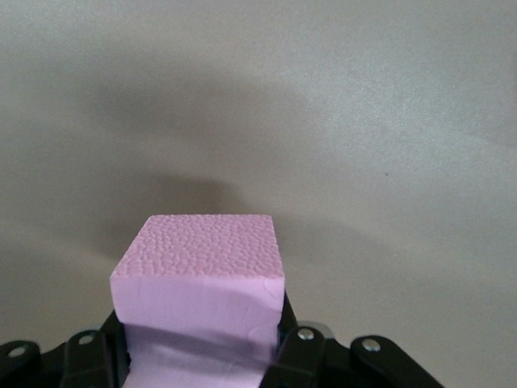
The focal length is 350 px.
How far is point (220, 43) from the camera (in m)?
0.21
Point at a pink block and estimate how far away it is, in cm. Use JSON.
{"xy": [196, 281], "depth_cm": 11.7}
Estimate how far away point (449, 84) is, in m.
0.20
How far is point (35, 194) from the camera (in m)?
0.25
